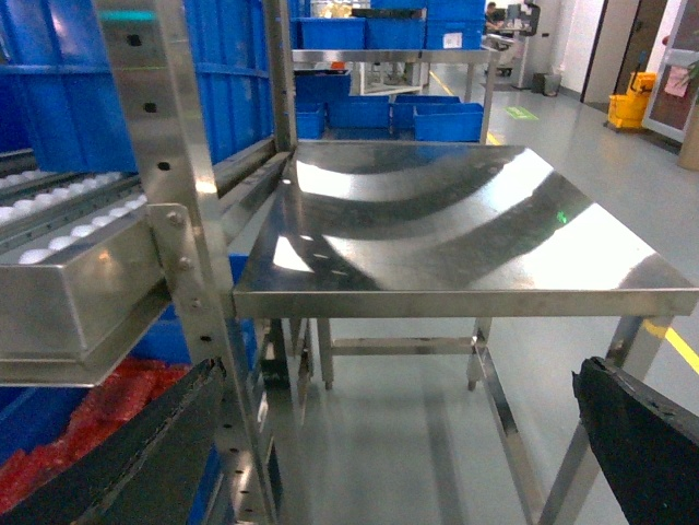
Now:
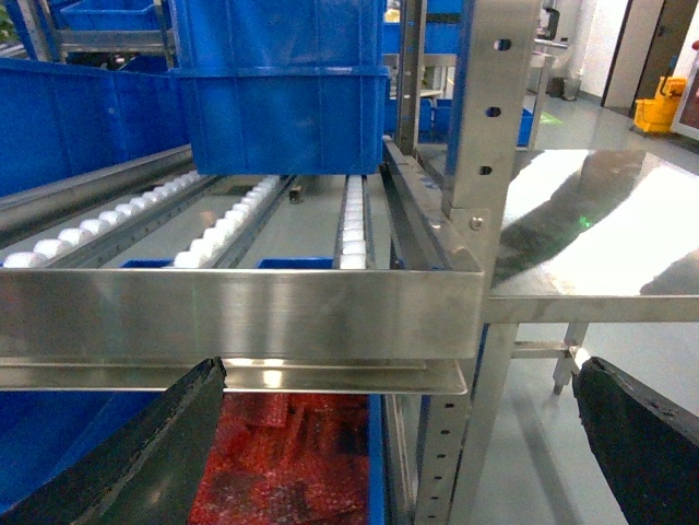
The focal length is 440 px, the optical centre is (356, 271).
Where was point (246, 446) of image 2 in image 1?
[87, 442]
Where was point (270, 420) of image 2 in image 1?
[123, 415]
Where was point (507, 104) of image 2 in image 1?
[159, 100]
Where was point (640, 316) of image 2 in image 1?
[399, 311]
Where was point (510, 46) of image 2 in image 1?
[140, 41]
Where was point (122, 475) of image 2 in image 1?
on the gripper
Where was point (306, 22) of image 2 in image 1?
hidden
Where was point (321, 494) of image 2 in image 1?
hidden
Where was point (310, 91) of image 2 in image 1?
hidden
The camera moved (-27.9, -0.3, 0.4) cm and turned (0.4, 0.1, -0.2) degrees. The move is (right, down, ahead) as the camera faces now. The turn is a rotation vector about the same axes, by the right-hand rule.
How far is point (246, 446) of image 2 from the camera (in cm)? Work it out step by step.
Match in image 1: (87, 442)
Lens distortion: small
With the camera's turn undone = (87, 442) rotated by (-0.4, -0.1, 0.2) degrees = (85, 445)
Disparity in x = 85 - 246 = -161 px
Pixels from centre = 85 - 356 = -271 px
Depth = (focal length * move right - pixels from centre * move ahead) / disparity = (440 * (-27.9) - (-271) * 0.4) / (-161) = (-12276 - (-108.4)) / (-161) = -12167.6 / (-161) = 75.6 cm
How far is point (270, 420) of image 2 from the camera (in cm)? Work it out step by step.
Match in image 1: (123, 415)
Lens distortion: small
With the camera's turn undone = (123, 415) rotated by (-0.4, -0.1, 0.2) degrees = (121, 418)
Disparity in x = 121 - 270 = -149 px
Pixels from centre = 121 - 356 = -235 px
Depth = (focal length * move right - pixels from centre * move ahead) / disparity = (440 * (-27.9) - (-235) * 0.4) / (-149) = (-12276 - (-94)) / (-149) = -12182 / (-149) = 81.8 cm
